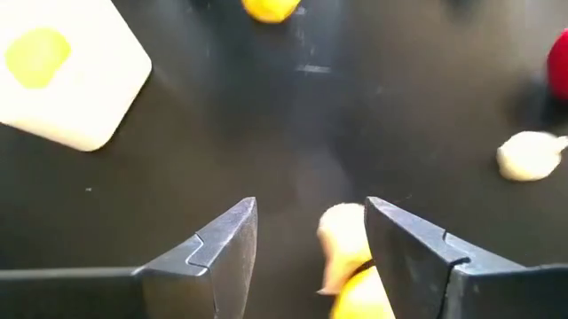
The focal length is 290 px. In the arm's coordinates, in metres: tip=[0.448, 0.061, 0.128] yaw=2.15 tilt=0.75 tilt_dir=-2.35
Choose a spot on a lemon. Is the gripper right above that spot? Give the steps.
Lemon: at (360, 297)
Where the gripper would land: (330, 238)
Error right in the picture ≈ 0.017 m
Error up in the picture ≈ -0.036 m
Picture right, in the arm's axes = (cos(yaw), sin(yaw)) = (cos(2.15), sin(2.15)) = (-0.547, 0.837)
Picture up, in the arm's axes = (-sin(yaw), cos(yaw)) = (-0.837, -0.547)
Move = error right × picture right + error up × picture up = 0.017 × (-0.547, 0.837) + (-0.036) × (-0.837, -0.547) = (0.021, 0.034) m
Goal = tip + move = (0.448, 0.061) + (0.021, 0.034) = (0.469, 0.095) m
Distance to move = √(0.021² + 0.034²) = 0.040 m
Lined up (within 0.02 m)? 0.040 ≥ 0.02, so no
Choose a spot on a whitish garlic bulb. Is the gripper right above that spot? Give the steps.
Whitish garlic bulb: at (342, 232)
Where the gripper would land: (330, 238)
Error right in the picture ≈ 0.007 m
Error up in the picture ≈ 0.004 m
Picture right, in the arm's axes = (cos(yaw), sin(yaw)) = (cos(2.15), sin(2.15)) = (-0.547, 0.837)
Picture up, in the arm's axes = (-sin(yaw), cos(yaw)) = (-0.837, -0.547)
Move = error right × picture right + error up × picture up = 0.007 × (-0.547, 0.837) + 0.004 × (-0.837, -0.547) = (-0.007, 0.004) m
Goal = tip + move = (0.448, 0.061) + (-0.007, 0.004) = (0.441, 0.065) m
Distance to move = √((-0.007)² + 0.004²) = 0.008 m
Lined up (within 0.02 m)? 0.008 < 0.02, so yes
